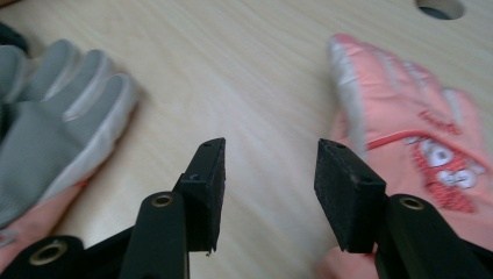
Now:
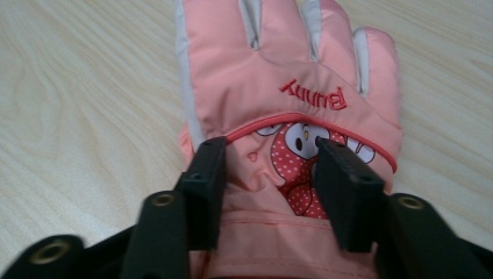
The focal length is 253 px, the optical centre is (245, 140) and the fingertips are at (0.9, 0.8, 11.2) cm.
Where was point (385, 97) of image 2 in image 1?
[477, 133]
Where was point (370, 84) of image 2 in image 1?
[465, 125]
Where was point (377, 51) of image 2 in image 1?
[464, 104]
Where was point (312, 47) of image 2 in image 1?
[422, 95]
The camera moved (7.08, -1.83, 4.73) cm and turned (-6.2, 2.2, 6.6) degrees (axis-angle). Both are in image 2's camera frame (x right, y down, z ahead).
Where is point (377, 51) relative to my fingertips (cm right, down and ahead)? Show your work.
Match in image 1: (464, 104)
Lens distortion: small
Corrected for the turn = (464, 104) rotated by (6.2, -2.2, -6.6) degrees = (446, 53)
Parallax in x = 446 − 377 = 69 px
Pixels from centre = 446 − 245 = 201 px
Depth = (focal length × move right − pixels from centre × move ahead) / parallax = (253 × 7.08 − 201 × 4.73) / 69 = (1791.24 − 950.73) / 69 = 840.51 / 69 = 12.2 cm
Right of the camera = (x − centre x) × depth / focal length = (377 − 245) × 12.2 / 253 = 6.4 cm
Down from the camera = (y − centre y) × depth / focal length = (51 − 140) × 12.2 / 253 = -4.3 cm
Offset = (right, down, depth) − fingertips = (6.4, -4.3, 12.2) − (0.9, 0.8, 11.2) = (5.5, -5.1, 1.0) cm
Between the fingers? no
